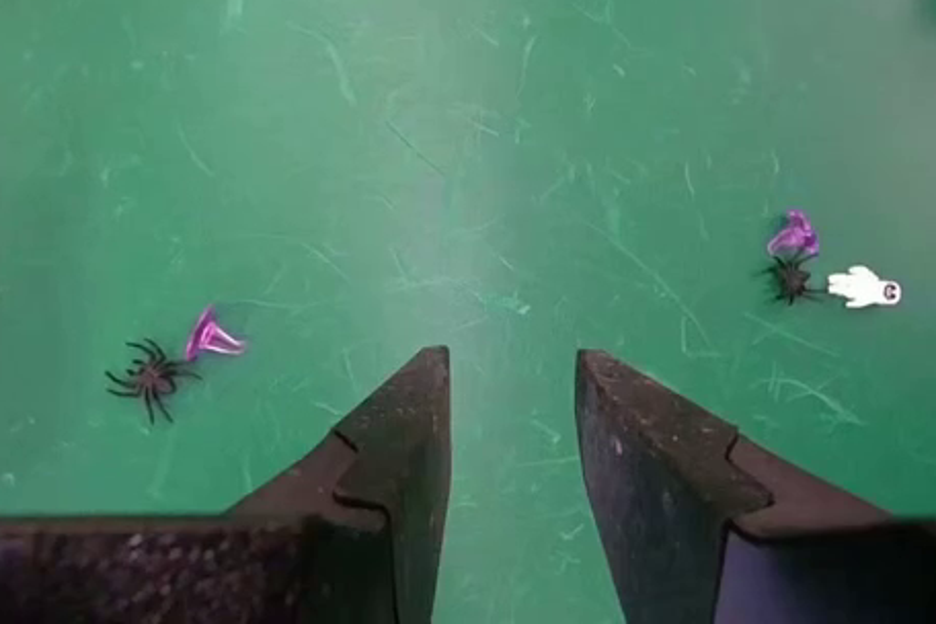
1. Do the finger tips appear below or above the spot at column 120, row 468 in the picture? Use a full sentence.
The finger tips appear above the spot at column 120, row 468 in the picture.
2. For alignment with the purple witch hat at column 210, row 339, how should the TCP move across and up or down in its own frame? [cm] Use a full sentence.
The sideways and vertical offset from the gripper's axis to the purple witch hat at column 210, row 339 is 11.1 centimetres to the left and 6.8 centimetres down.
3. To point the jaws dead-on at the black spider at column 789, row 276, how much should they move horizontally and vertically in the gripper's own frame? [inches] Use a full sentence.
The sideways and vertical offset from the gripper's axis to the black spider at column 789, row 276 is 6.2 inches to the right and 2.6 inches down.
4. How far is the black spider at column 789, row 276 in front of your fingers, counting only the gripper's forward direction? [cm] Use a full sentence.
The approach-axis offset between the TCP and the black spider at column 789, row 276 is 21.3 centimetres.
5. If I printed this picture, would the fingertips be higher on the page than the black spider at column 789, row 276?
No.
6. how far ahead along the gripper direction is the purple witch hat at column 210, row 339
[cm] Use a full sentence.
Along the tool axis, the purple witch hat at column 210, row 339 sits beyond the tool tip by 14.8 centimetres.
